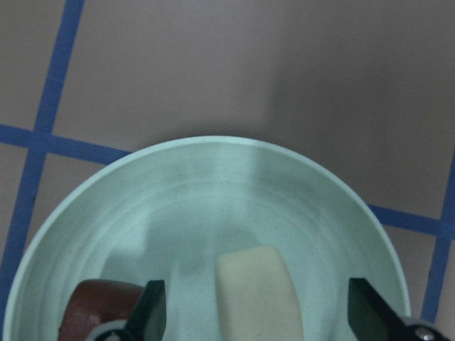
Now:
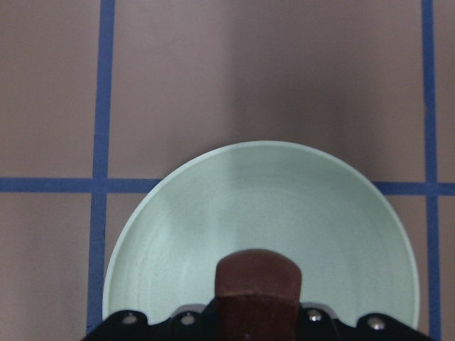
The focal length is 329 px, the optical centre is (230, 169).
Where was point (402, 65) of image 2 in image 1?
[443, 71]
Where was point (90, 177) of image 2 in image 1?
[30, 128]
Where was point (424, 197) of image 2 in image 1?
[434, 237]
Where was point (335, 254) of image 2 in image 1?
[309, 284]
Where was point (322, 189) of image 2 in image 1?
[310, 202]
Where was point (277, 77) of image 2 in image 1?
[286, 53]
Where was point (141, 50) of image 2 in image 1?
out of view
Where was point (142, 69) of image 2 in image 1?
[121, 10]
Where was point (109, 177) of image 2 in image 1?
[54, 133]
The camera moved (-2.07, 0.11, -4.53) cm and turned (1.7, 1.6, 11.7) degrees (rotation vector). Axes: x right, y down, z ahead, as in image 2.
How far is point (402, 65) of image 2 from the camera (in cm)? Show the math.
In image 1: (443, 71)
Lens distortion: small
Without the rotation = (443, 71) rotated by (-1.7, -1.6, -11.7) degrees = (406, 44)
Shift in y = 44 - 65 = -21 px
Pixels from centre = 44 - 169 = -125 px
Depth = (focal length · move down - pixels from centre · move ahead) / shift = (329 · 0.11 - (-125) · (-4.53)) / (-21) = (36.19 - 566.25) / (-21) = -530.06 / (-21) = 25.2 cm
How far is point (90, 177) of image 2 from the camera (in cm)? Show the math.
In image 1: (30, 128)
Lens distortion: small
Without the rotation = (30, 128) rotated by (-1.7, -1.6, -11.7) degrees = (14, 180)
Shift in x = 14 - 90 = -76 px
Pixels from centre = 14 - 230 = -216 px
Depth = (focal length · move right - pixels from centre · move ahead) / shift = (329 · (-2.07) - (-216) · (-4.53)) / (-76) = (-681.03 - 978.48) / (-76) = -1659.51 / (-76) = 21.8 cm
